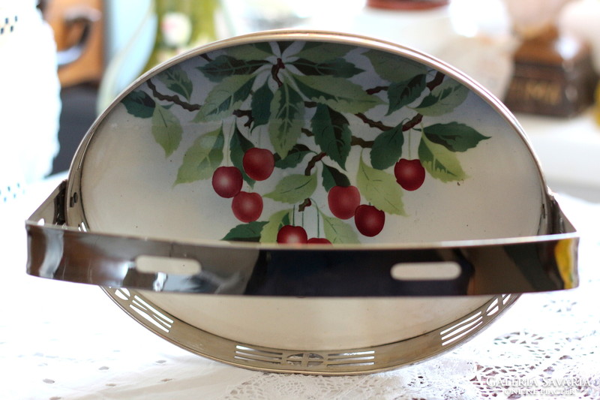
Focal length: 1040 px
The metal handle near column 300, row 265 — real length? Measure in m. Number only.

0.327

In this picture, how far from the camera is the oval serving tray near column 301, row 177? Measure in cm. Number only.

75.4

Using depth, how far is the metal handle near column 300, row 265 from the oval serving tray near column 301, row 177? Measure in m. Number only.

0.147

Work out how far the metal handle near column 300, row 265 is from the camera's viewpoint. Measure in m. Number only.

0.618

